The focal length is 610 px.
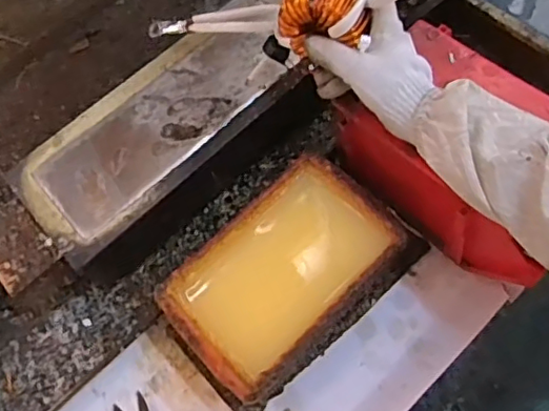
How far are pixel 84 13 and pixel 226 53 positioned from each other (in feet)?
0.895

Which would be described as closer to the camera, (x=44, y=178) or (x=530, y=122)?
(x=530, y=122)

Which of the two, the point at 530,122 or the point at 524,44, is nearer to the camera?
the point at 530,122

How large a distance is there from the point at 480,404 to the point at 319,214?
2.782 feet

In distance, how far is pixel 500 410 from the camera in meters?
1.221

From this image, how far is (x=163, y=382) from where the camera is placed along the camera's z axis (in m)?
0.602

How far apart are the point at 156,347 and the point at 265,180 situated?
19.5 centimetres

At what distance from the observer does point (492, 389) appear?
1.237 metres

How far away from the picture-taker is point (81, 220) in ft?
1.951

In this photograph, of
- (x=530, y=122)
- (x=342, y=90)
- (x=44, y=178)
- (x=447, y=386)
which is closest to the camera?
(x=530, y=122)

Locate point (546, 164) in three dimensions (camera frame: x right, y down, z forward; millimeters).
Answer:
(195, -29, 422)

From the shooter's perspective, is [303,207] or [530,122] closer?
[530,122]

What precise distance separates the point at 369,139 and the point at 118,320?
300mm

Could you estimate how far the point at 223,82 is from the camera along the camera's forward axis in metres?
0.631

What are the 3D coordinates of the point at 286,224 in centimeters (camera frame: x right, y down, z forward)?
(1.2, 1.6, 57.2)

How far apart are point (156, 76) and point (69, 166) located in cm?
12.6

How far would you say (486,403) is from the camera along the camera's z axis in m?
1.232

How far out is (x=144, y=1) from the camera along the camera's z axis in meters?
0.802

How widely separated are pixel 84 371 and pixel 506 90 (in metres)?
0.471

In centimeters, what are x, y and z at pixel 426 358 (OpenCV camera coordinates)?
(13.5, 13.3, 55.3)

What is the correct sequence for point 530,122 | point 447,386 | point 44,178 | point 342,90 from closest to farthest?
1. point 530,122
2. point 342,90
3. point 44,178
4. point 447,386

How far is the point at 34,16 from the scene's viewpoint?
2.733ft

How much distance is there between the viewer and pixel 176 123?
24.30 inches
